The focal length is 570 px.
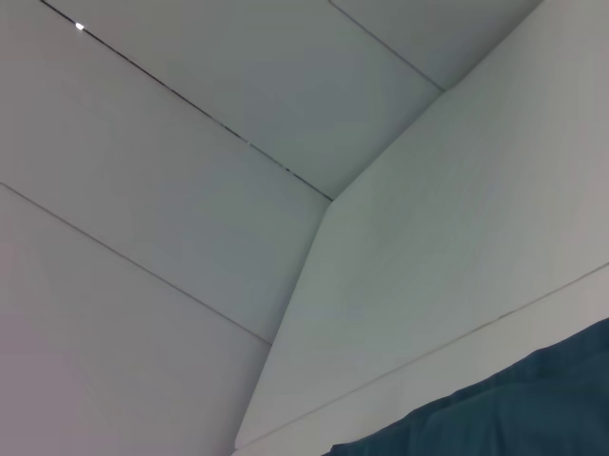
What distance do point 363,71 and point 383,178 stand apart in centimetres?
19.3

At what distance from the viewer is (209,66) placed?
112.2 cm

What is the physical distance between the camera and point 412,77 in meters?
1.007

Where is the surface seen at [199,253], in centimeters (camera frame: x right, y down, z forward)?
(-21.1, 4.3, 110.3)

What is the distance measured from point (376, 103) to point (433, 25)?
189mm

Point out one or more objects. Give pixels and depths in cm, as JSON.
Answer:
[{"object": "shirt", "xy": [514, 409], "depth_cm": 40.9}]

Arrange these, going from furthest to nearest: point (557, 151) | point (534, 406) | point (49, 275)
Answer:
point (49, 275), point (557, 151), point (534, 406)

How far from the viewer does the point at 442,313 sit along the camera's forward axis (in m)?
0.577

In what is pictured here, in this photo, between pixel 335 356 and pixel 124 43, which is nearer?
pixel 335 356

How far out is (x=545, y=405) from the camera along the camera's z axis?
0.387m

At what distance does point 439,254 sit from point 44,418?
0.612 m

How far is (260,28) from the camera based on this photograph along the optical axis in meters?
1.021

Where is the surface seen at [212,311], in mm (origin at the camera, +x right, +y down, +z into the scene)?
(-179, 148, 1059)

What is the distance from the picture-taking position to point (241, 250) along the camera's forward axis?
115.2 cm

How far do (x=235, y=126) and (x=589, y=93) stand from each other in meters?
0.789

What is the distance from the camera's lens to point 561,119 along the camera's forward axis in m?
0.595

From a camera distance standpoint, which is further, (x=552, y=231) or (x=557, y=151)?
(x=557, y=151)

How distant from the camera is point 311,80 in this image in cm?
107.4
